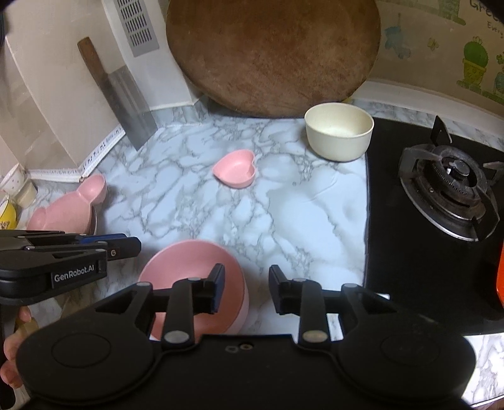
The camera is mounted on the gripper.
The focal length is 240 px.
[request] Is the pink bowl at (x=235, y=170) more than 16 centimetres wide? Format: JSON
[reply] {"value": false}
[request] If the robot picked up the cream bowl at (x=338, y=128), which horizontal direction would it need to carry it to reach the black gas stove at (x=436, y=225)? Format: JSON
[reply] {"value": "right"}
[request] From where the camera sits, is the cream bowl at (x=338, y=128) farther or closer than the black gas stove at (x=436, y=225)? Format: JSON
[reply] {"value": "farther"}
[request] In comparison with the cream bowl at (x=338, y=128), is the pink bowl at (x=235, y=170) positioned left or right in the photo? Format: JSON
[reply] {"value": "left"}
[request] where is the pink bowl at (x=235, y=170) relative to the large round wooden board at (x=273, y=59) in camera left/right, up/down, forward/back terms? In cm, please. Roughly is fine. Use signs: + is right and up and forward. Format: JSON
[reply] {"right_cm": -7, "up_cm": -20, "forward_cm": 3}
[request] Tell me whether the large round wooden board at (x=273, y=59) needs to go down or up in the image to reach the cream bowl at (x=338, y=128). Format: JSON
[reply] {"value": "down"}
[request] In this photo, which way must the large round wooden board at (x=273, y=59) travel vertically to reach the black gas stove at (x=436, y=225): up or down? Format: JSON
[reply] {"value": "down"}
